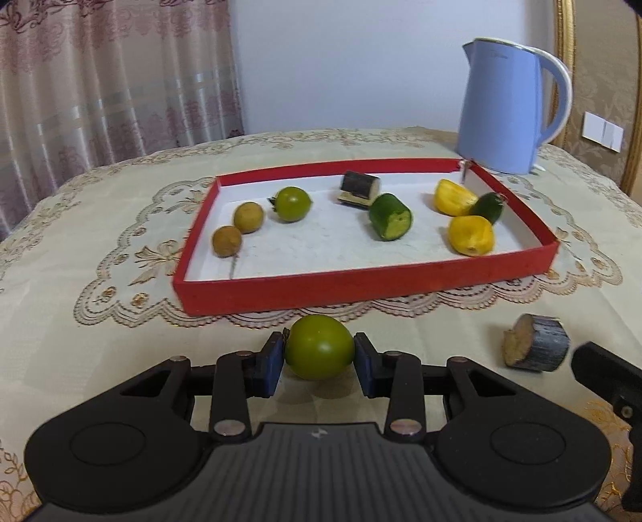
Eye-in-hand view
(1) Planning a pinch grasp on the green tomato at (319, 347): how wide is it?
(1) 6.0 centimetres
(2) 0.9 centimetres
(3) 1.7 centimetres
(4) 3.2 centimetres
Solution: 4
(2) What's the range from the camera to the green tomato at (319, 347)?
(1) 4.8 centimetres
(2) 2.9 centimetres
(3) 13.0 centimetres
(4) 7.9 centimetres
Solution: 3
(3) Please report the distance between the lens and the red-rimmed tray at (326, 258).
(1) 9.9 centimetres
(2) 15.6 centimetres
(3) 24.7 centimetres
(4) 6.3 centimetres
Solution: 3
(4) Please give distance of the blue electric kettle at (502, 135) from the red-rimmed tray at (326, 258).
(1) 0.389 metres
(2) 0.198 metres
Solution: 1
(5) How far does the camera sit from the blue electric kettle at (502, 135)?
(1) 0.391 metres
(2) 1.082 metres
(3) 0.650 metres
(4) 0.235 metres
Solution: 1
